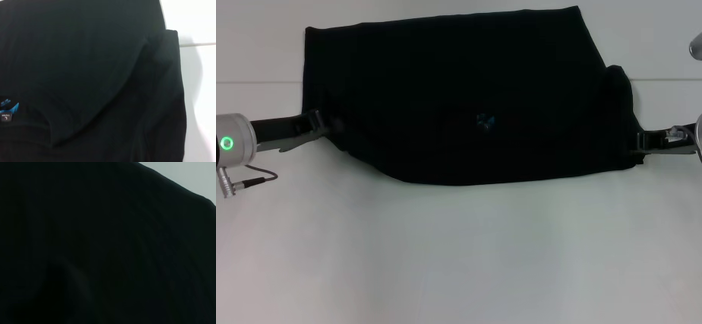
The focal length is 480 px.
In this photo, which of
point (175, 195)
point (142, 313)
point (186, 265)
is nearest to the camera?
point (142, 313)

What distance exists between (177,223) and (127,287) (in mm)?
164

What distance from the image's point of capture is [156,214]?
50.3 cm

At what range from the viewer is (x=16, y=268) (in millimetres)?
304

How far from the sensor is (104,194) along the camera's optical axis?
1.474ft

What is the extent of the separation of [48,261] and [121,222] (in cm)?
12.5

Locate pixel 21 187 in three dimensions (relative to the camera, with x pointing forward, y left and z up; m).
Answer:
(0.360, 0.065, 0.042)

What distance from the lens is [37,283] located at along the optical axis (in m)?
0.309

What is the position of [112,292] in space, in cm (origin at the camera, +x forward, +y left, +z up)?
(36.5, -0.3, -3.7)

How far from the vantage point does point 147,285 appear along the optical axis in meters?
0.408

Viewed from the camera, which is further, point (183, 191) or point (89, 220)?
point (183, 191)

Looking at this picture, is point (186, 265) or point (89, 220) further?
point (186, 265)

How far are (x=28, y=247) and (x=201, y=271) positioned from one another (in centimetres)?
22.6

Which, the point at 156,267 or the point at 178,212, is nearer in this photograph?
the point at 156,267

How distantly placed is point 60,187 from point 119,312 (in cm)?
11.7

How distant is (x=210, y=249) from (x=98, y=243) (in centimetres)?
19.7

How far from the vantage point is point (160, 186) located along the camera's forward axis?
55.5 centimetres

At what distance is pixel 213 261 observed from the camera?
532 mm

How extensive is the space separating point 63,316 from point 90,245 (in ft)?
0.282

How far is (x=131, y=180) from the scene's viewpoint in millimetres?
510

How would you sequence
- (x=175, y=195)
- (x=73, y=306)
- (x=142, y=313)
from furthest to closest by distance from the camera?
(x=175, y=195) > (x=142, y=313) > (x=73, y=306)

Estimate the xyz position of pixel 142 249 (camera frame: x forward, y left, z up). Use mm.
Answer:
(439, -31, -5)

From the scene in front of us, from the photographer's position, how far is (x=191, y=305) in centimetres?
44.1
